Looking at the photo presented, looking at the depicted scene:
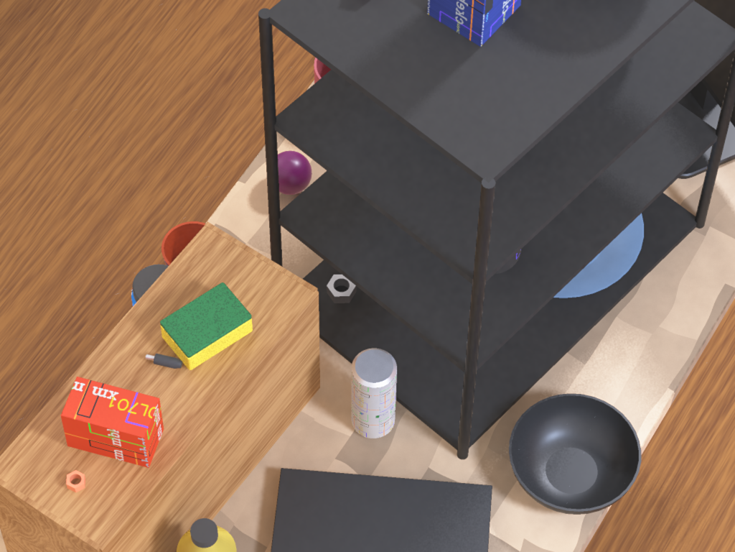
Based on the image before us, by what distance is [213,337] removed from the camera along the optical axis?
99.05 inches

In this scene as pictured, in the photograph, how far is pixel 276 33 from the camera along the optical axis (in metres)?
4.048

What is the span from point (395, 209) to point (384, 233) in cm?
21.2

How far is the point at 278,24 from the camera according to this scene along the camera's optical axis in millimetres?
2344

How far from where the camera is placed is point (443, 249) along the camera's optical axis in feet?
7.949

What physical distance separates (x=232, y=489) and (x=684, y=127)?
699 millimetres

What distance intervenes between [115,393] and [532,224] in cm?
48.5

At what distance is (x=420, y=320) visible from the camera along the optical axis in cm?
259.8

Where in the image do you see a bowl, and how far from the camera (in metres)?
(574, 453), 2.729 metres

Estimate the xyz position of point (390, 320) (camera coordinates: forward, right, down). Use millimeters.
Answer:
(2819, 29, 55)

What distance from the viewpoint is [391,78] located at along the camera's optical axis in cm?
230.6

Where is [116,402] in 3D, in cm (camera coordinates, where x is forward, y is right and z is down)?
(242.8, -26.9, 13.6)

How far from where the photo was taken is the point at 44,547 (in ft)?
8.283

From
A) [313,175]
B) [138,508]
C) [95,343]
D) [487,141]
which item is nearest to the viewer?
[487,141]

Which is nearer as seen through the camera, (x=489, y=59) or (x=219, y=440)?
(x=489, y=59)

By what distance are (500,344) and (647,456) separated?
1.082 metres

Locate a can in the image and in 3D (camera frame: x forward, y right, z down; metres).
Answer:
[373,392], at (2.641, 0.007, 0.136)

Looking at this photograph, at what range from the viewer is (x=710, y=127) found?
274.5cm

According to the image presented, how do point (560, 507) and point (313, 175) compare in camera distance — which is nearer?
point (560, 507)
